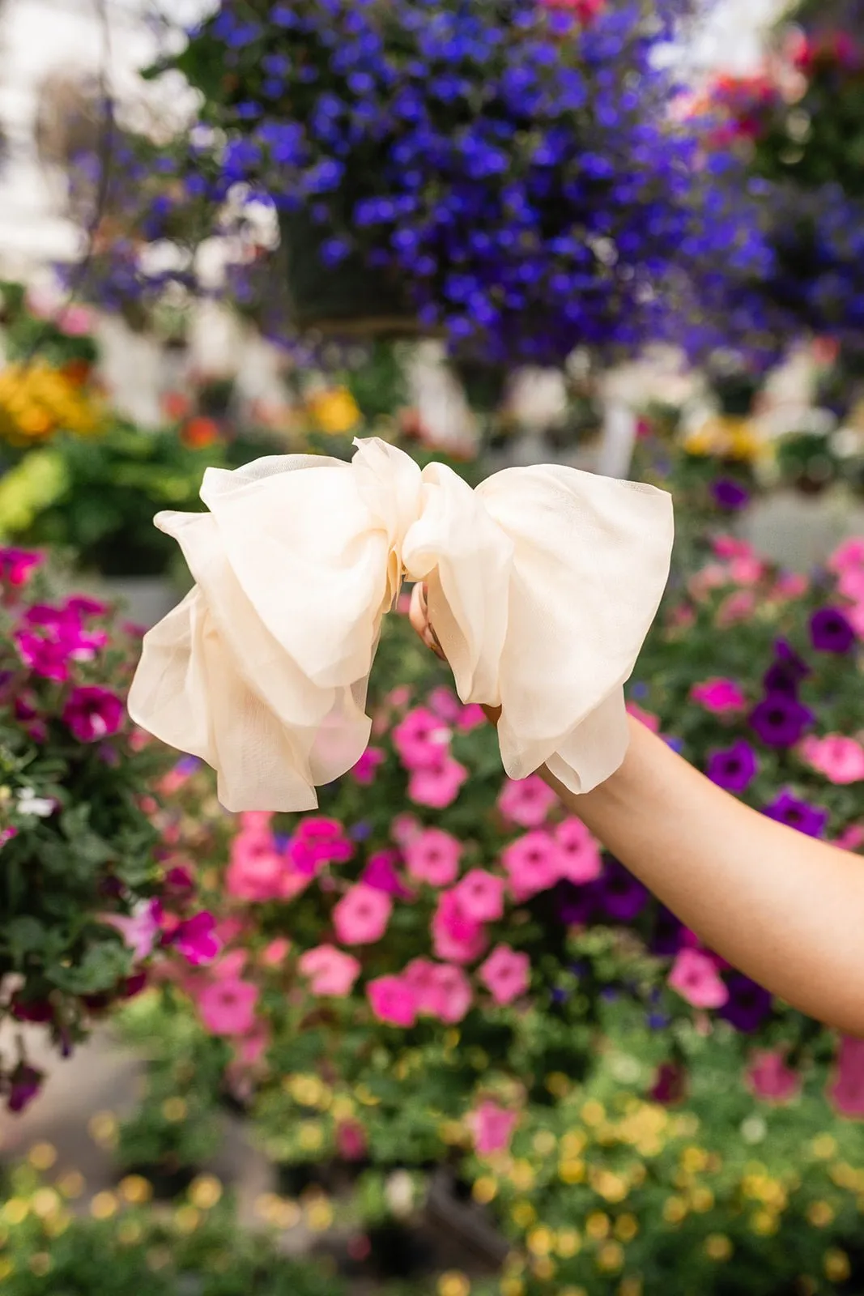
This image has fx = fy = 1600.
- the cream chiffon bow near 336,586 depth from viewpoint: 70.4 centimetres.
